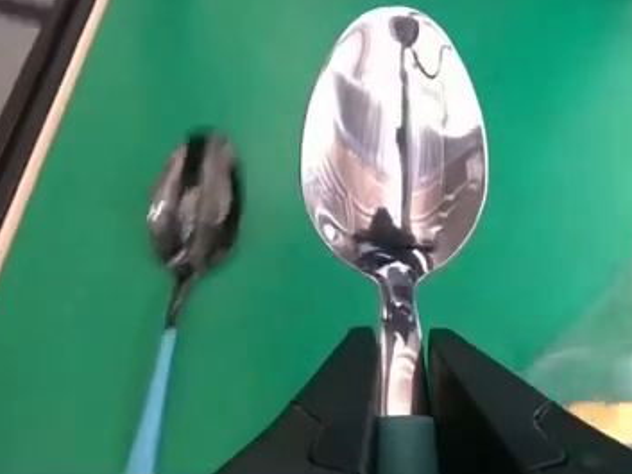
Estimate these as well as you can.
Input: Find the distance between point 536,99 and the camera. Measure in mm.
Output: 351 mm from the camera.
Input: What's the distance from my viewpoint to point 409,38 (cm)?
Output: Maybe 12.0 cm.
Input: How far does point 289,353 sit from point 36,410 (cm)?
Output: Close to 9.9 cm.
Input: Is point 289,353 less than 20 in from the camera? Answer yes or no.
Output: yes
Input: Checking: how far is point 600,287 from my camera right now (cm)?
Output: 29.0 cm from the camera.
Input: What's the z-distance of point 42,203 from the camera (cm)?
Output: I'd estimate 27.1 cm.
